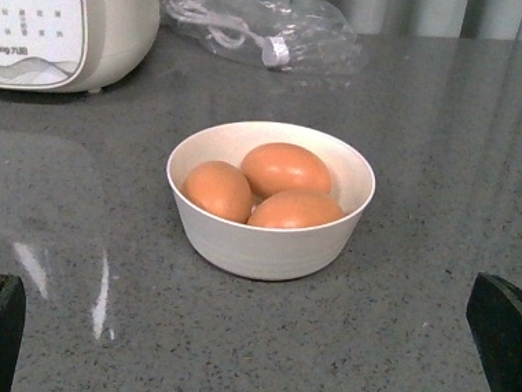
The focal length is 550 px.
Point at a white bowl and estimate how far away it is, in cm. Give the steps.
Pixel: (256, 253)
Edges: (175, 200), (370, 200)
Size in the image = 370 - 175 = 195 px
Actual size: about 10.7 cm
Depth = focal length * actual size / size in the image = 550 * 10.7 / 195 = 30.2 cm
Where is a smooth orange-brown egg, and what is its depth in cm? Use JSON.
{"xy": [275, 167], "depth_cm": 33.6}
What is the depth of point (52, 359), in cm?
25.6
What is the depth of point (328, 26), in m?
0.57
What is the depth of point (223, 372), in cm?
25.1
